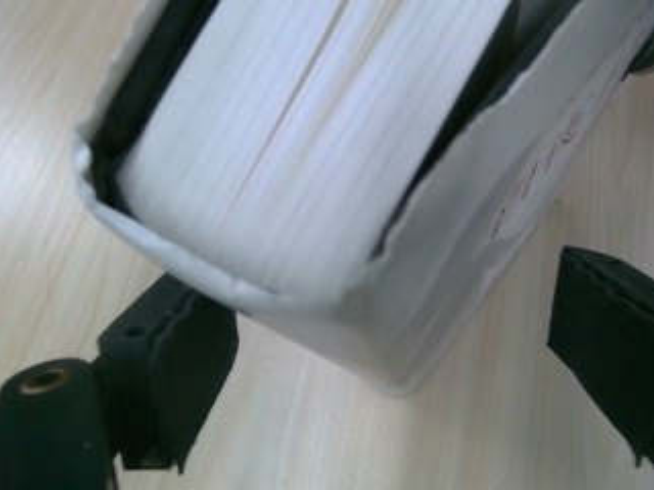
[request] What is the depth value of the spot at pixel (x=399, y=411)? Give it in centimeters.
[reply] about 23.3 cm
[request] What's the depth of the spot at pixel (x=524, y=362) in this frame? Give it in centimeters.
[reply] about 23.1 cm
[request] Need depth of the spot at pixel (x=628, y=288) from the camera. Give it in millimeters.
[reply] about 72 mm
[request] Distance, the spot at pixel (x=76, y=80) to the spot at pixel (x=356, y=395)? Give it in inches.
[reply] about 12.7 in
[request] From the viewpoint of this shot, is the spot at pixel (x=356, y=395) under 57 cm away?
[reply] yes
